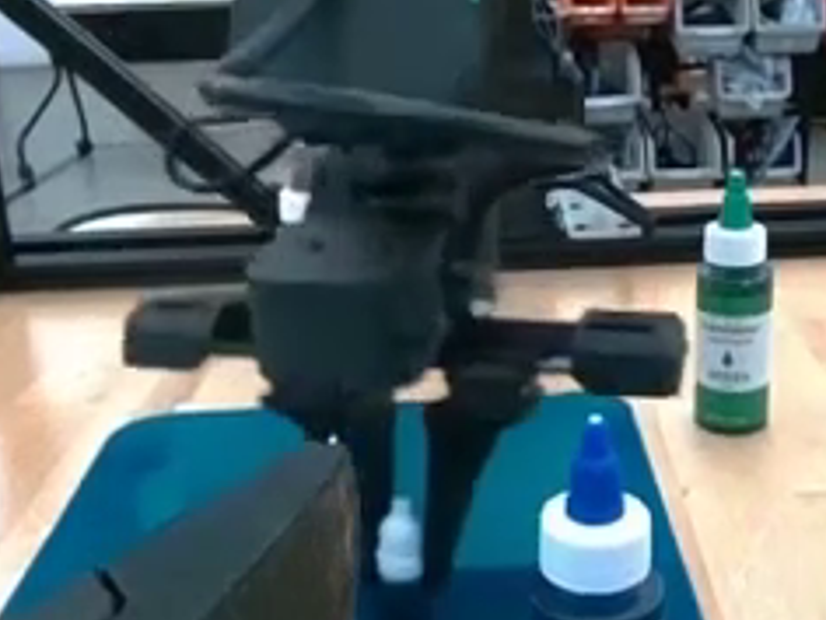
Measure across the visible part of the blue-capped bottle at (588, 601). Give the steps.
Actual span: about 3.1 cm
Edges: (532, 596), (658, 608)
Apparent span = sqrt((658 - 532)^2 + (608 - 596)^2) = 127 px
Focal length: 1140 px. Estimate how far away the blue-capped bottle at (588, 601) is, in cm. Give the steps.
Depth = focal length * actual span / apparent span = 1140 * 3.1 / 127 = 27.8 cm
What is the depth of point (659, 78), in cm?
237.9
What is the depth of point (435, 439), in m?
0.367
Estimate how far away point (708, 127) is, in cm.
236.4
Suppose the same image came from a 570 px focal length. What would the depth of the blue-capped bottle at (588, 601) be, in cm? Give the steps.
Depth = focal length * actual span / apparent span = 570 * 3.1 / 127 = 13.9 cm
